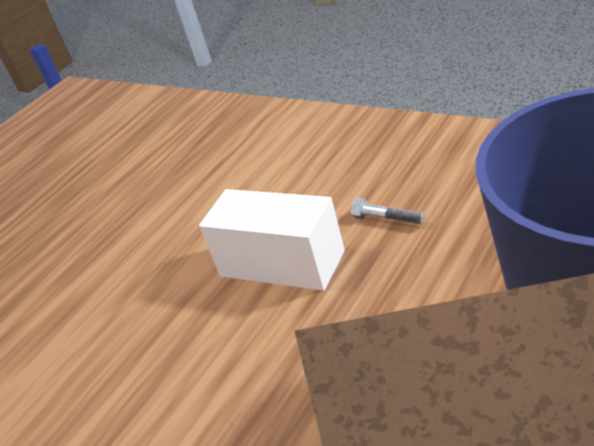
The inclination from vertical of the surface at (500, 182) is 8°.
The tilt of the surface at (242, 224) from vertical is 90°.
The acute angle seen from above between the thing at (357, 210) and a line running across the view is 30°.
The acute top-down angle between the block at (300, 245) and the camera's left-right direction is 23°.
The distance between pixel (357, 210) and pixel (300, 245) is 5.4 cm.
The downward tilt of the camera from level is 37°.
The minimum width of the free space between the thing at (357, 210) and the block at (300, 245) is 2.1 cm.
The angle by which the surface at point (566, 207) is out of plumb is 8°.
